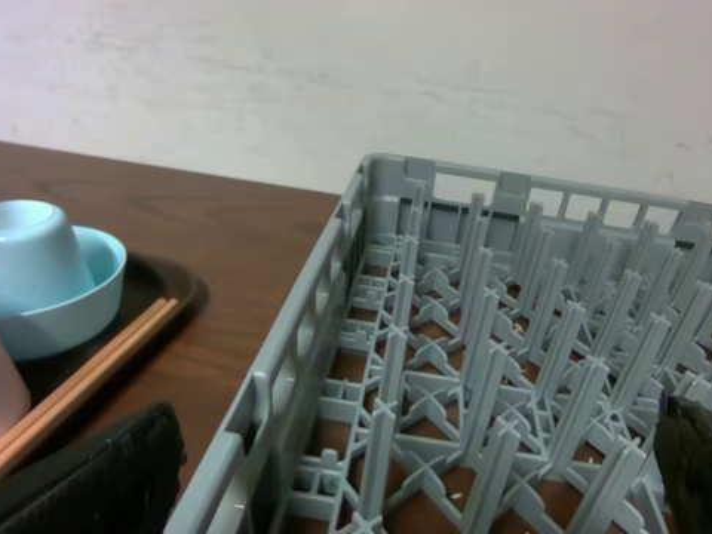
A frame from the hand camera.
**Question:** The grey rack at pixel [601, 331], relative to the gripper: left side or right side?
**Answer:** Right.

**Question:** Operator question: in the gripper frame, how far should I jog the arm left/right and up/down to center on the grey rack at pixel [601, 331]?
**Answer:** Right: 14.7 cm, down: 12.9 cm.

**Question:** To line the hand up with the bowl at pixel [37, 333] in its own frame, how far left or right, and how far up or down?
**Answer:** Left: 23.1 cm, down: 9.0 cm.

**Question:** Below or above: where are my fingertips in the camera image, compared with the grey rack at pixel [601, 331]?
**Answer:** Below.

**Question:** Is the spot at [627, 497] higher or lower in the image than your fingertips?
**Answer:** Lower.

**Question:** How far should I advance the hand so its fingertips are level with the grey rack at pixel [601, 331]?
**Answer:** Approximately 24.5 cm.

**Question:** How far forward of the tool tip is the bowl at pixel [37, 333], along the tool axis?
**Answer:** Approximately 17.8 cm.

